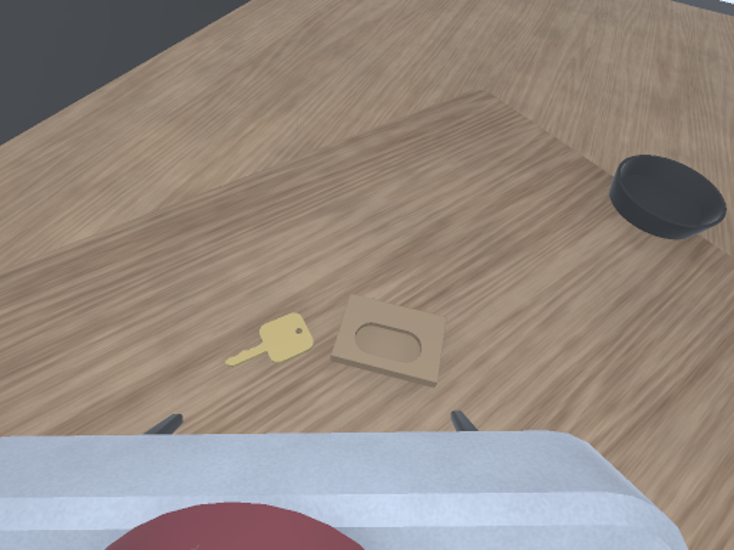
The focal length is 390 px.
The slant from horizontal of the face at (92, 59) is 90 deg.
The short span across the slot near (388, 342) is 2.1 cm.
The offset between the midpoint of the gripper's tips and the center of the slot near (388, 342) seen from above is 6.9 cm.
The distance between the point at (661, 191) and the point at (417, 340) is 27.7 cm.
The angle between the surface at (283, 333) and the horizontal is 0 deg.
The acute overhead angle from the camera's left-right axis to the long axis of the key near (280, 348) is 29 deg.
